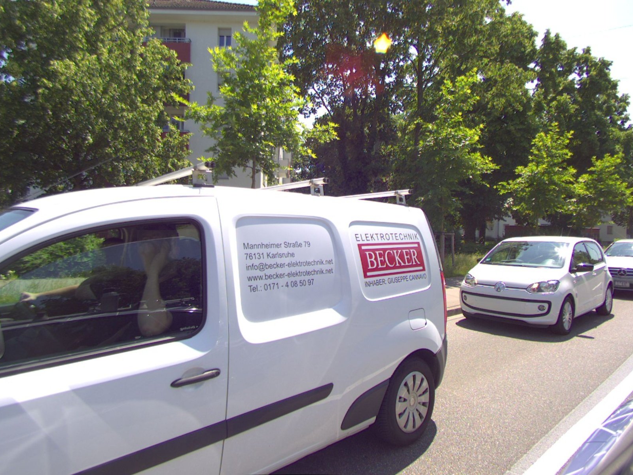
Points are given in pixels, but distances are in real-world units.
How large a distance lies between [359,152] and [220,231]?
1560 centimetres

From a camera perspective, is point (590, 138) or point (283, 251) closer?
point (283, 251)

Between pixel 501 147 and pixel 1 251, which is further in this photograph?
pixel 501 147

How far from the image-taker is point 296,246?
7.60 ft

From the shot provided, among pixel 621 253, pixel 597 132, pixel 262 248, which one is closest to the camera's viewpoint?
pixel 262 248

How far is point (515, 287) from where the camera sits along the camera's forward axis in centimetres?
631

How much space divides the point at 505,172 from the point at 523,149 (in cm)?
354

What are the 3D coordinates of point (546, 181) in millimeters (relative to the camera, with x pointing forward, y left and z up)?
(18410, -10402, 2451)

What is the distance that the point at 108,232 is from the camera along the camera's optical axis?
166 centimetres

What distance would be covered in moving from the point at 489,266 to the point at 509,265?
0.31 metres

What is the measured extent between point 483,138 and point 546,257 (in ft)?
58.5

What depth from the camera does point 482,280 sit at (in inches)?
266

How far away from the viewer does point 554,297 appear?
236 inches

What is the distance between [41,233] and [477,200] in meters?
26.1

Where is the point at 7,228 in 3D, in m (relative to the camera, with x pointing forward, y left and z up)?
(1.39, 1.14, 0.03)

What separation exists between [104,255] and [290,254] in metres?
0.98

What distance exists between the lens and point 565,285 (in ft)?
20.2

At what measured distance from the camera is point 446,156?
12.6 meters

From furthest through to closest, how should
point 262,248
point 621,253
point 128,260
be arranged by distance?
1. point 621,253
2. point 262,248
3. point 128,260

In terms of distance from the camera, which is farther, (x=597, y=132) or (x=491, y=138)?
(x=597, y=132)

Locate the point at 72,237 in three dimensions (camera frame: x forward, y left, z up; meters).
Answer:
(1.54, 0.99, 0.00)

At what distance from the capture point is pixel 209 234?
1914mm

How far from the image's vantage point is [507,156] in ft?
80.6
